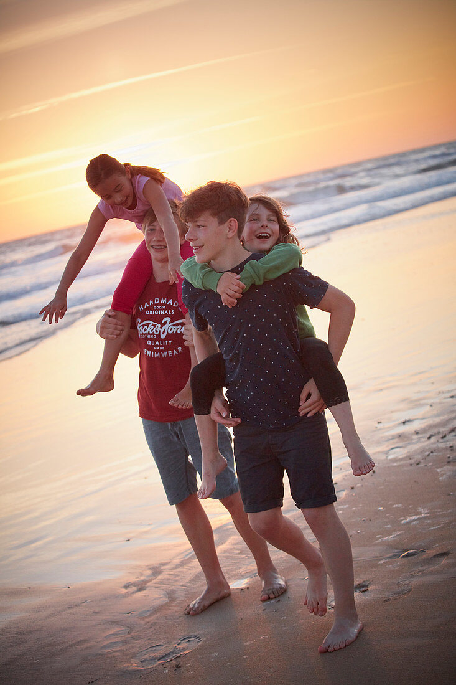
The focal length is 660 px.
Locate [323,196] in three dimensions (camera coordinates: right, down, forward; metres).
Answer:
(4.22, -6.42, 29.20)

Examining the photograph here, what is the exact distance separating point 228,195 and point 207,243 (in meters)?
0.22

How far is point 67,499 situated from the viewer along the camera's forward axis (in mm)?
4742

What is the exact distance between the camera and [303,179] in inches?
1441

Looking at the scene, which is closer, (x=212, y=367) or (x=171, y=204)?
(x=212, y=367)

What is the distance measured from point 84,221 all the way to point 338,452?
32.3 m

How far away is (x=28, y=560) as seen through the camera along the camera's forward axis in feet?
13.2

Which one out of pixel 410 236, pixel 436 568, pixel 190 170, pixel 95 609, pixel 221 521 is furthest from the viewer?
pixel 190 170

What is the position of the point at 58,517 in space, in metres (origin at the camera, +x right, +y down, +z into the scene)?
(-1.15, 1.19, 4.51)

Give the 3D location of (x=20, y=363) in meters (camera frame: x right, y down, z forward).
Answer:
(-2.93, 0.29, 9.37)

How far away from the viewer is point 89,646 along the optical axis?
9.83ft

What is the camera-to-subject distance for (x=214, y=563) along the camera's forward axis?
11.0ft

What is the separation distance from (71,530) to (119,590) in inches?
36.0

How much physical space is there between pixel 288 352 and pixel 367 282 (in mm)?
6901

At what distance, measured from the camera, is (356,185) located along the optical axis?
30078 millimetres

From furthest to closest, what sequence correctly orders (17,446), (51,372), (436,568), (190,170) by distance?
(190,170) → (51,372) → (17,446) → (436,568)

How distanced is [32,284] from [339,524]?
18020mm

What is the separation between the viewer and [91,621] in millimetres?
3217

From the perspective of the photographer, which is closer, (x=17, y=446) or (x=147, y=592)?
(x=147, y=592)

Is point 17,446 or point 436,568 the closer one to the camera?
point 436,568

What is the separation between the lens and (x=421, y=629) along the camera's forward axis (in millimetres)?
2412

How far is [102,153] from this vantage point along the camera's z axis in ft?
12.2

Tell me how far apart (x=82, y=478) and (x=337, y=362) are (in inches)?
117
